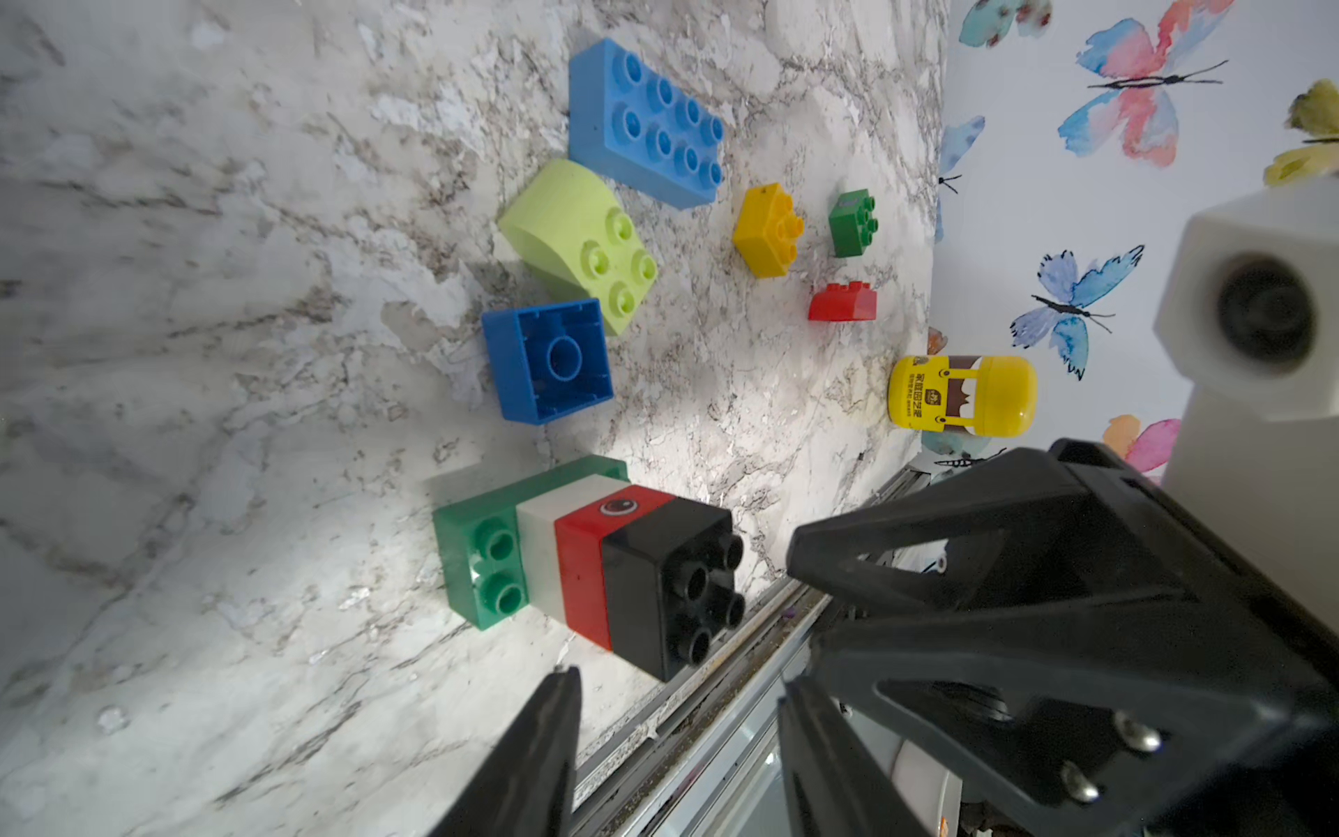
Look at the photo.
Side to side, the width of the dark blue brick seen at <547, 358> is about four centimetres.
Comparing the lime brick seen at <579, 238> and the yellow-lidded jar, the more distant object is the yellow-lidded jar.
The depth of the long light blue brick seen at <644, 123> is sixteen centimetres.
